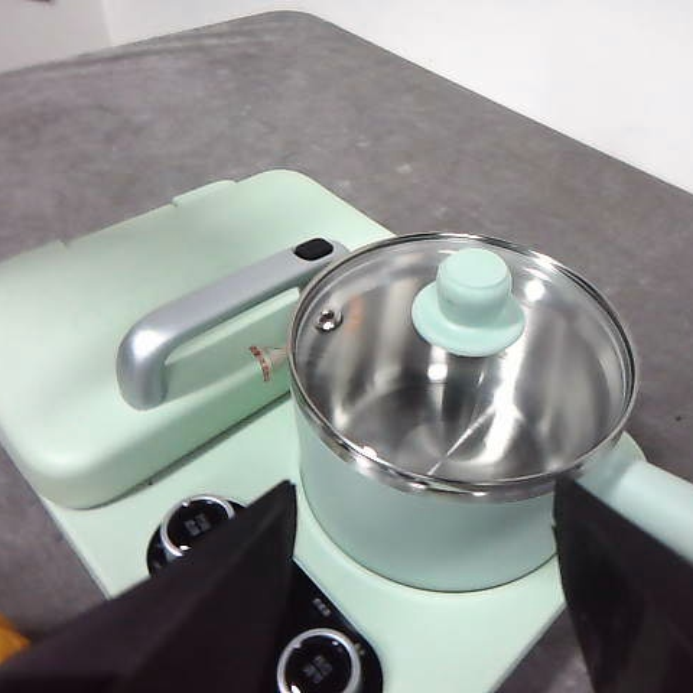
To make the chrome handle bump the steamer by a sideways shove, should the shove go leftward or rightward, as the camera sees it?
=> rightward
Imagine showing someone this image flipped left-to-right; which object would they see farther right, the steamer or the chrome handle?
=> the chrome handle
